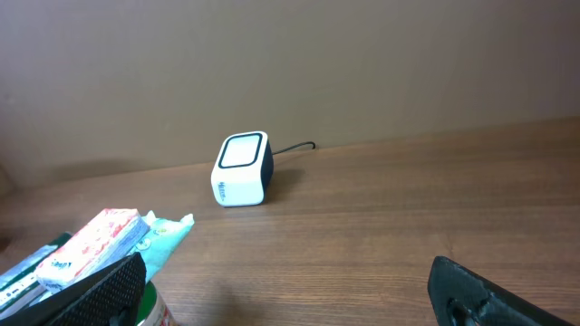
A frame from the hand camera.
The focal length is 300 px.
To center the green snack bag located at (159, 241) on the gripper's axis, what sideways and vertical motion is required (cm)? left by 11.4 / down by 10.1
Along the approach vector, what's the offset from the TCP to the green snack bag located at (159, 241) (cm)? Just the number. 13.5
